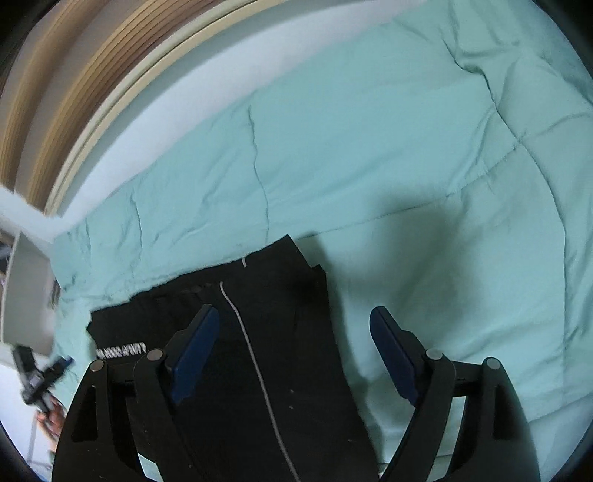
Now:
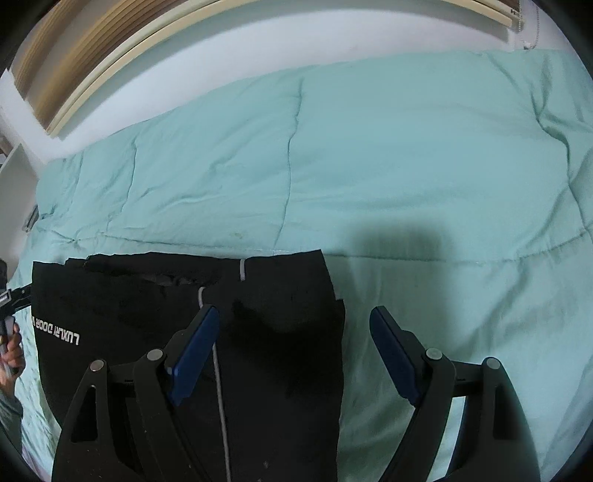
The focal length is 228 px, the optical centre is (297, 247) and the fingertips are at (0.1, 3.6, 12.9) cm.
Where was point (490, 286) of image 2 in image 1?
[438, 220]
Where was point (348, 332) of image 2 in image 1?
[332, 289]
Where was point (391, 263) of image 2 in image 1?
[353, 228]
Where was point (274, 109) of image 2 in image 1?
[237, 140]
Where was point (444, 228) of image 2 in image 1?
[391, 187]
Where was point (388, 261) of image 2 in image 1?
[350, 227]
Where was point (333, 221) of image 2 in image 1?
[305, 212]
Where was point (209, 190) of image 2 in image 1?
[208, 219]
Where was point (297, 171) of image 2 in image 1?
[269, 183]
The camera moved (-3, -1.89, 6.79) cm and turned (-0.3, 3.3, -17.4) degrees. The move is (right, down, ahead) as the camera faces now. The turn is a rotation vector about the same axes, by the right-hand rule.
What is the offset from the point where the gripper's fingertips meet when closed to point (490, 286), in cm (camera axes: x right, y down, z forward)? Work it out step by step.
Same point in image 1: (438, 220)
Lens distortion: too large to triangulate
Depth by eye ≈ 14.6 cm
Right of the camera ≈ 17.3 cm
Down from the camera ≈ 3.5 cm
From the fingertips = (right, down, depth) - fingertips = (17.3, 3.5, 14.6) - (0.1, 3.6, 12.9) = (17.2, -0.1, 1.7) cm
Between the fingers? no
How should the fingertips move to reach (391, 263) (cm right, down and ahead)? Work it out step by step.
Same point in image 1: (353, 228)
Lens distortion: too large to triangulate
Depth by eye ≈ 19.6 cm
Right of the camera ≈ 8.7 cm
Down from the camera ≈ 1.4 cm
From the fingertips = (right, down, depth) - fingertips = (8.7, 1.4, 19.6) - (0.1, 3.6, 12.9) = (8.6, -2.2, 6.7) cm
Between the fingers? no
